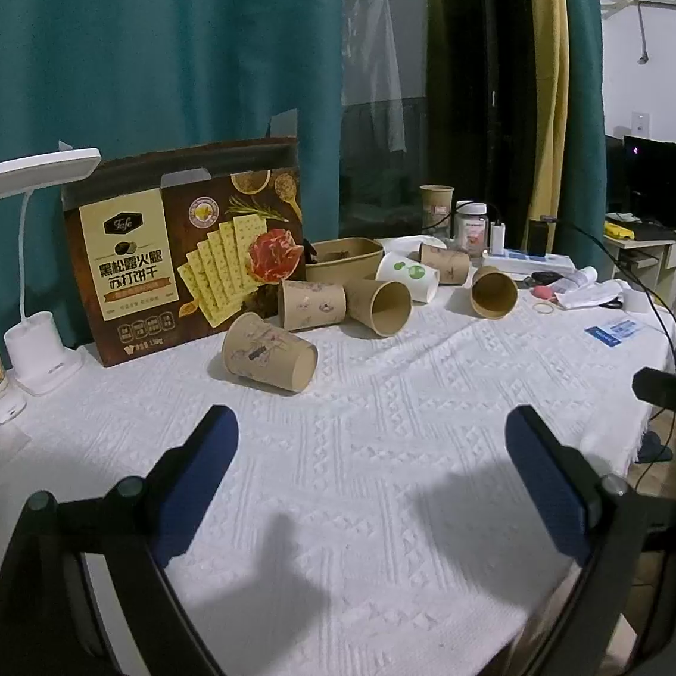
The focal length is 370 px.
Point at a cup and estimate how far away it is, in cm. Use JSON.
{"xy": [260, 352], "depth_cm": 35.8}
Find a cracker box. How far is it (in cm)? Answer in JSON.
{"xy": [181, 242], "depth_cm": 42.0}
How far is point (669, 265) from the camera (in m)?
1.258
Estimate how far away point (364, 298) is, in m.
0.465
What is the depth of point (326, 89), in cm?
52.6
